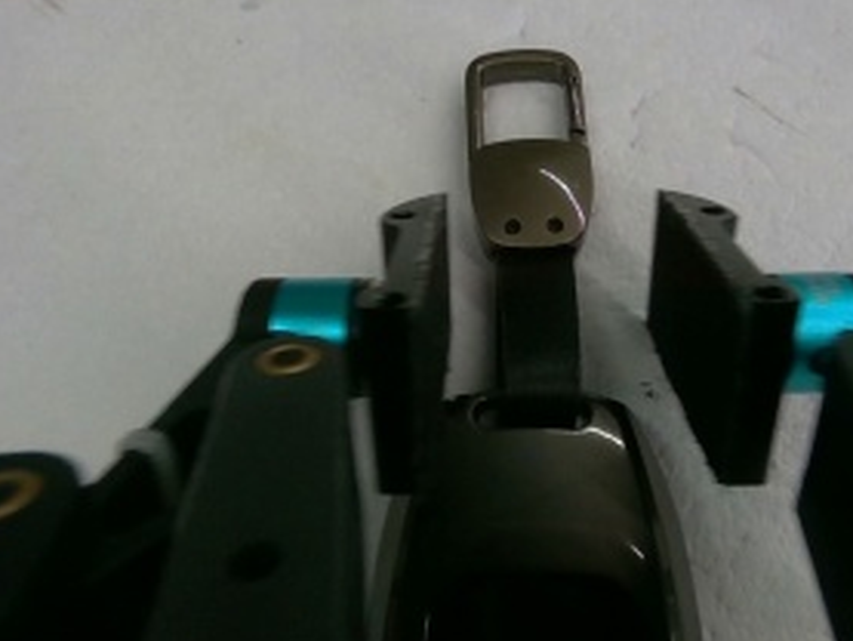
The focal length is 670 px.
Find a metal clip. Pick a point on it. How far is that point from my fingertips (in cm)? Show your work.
Where the fingertips would meet: pixel (550, 325), depth ~ 11.2 cm
Metal clip: pixel (534, 174), depth ~ 10.7 cm
Ahead = object depth - fingertip depth = 10.7 - 11.2 = -0.5 cm
Right of the fingertips ~ -0.3 cm
Down from the fingertips ~ -2.4 cm
Total distance = sqrt(ahead**2 + right**2 + down**2) = sqrt((-0.5)**2 + (-0.3)**2 + (-2.4)**2) = 2.5 cm
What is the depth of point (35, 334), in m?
0.11
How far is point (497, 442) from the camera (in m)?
0.08
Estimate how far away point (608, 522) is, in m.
0.07
